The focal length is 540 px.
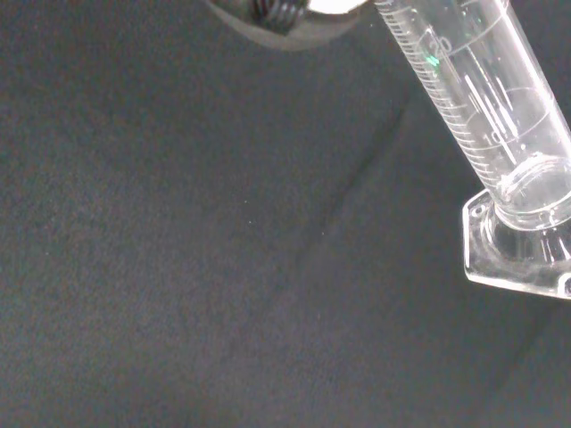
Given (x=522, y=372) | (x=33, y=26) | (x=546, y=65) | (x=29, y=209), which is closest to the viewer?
(x=33, y=26)

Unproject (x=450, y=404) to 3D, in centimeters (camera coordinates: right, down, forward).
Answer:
(12.3, 14.5, 41.8)

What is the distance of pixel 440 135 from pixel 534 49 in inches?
3.08

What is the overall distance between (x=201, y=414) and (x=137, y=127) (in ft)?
0.598

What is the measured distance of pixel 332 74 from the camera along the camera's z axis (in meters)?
0.293

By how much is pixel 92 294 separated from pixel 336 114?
0.534ft

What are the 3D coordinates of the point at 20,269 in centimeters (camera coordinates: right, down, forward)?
(-13.1, 2.7, 27.0)

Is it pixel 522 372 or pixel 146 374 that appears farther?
pixel 522 372

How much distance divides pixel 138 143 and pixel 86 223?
0.048 m

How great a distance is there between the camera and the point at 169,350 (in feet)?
1.034

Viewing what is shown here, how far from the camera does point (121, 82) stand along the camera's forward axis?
0.843 feet

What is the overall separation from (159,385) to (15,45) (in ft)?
0.646

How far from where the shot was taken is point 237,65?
273 millimetres

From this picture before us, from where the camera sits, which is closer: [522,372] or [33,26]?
[33,26]

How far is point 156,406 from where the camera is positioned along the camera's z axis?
1.065 feet

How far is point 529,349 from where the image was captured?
43.0cm

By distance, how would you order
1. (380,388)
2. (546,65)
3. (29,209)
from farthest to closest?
1. (380,388)
2. (546,65)
3. (29,209)

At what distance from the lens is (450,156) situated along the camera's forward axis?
0.339m

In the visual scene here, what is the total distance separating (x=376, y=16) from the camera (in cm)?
29.1

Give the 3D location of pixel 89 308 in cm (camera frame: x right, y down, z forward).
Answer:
(-10.4, 4.9, 28.9)

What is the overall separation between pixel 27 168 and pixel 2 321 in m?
0.080

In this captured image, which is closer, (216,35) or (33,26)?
(33,26)

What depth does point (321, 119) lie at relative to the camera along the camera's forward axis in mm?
300
